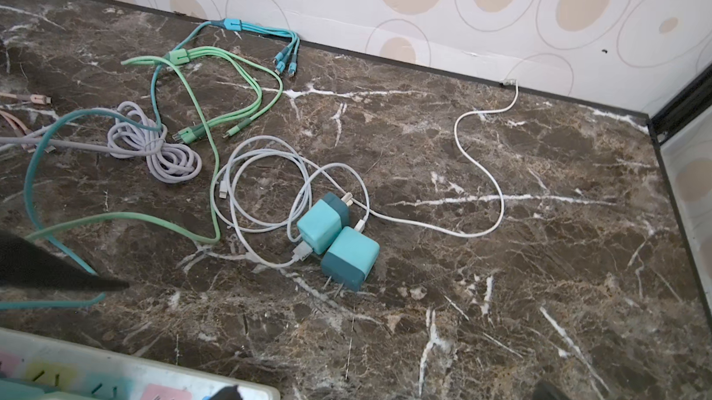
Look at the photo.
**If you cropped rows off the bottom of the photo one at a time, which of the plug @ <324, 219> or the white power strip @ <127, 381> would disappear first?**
The white power strip.

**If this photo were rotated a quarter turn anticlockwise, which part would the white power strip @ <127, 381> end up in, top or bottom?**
Bottom.

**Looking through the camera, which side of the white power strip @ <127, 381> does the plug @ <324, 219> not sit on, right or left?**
Left.

